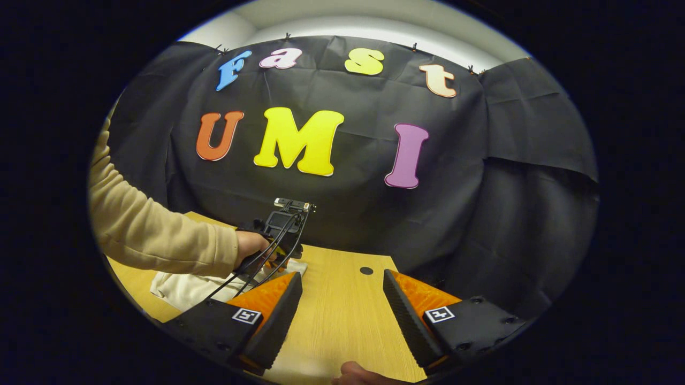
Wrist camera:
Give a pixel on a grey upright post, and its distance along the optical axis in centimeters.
I can't answer that: there isn't a grey upright post in the photo.
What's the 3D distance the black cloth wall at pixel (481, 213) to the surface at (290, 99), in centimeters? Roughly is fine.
About 106 centimeters.
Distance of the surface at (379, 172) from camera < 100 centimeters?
Yes.
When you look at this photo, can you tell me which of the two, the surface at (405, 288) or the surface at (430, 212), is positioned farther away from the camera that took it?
The surface at (430, 212).
